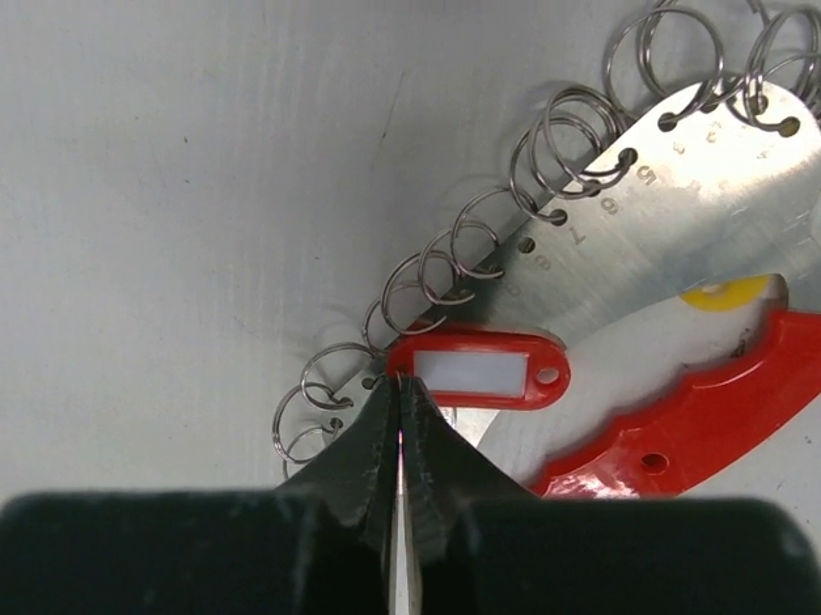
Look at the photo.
<question>Need depth of the red plastic key tag at (483, 369) from the camera. Reply in plain English.</question>
<answer>About 15.1 cm.</answer>
<question>So how long's the red plastic key tag at (483, 369)? Reply in plain English.</question>
<answer>It's about 4.9 cm long.</answer>
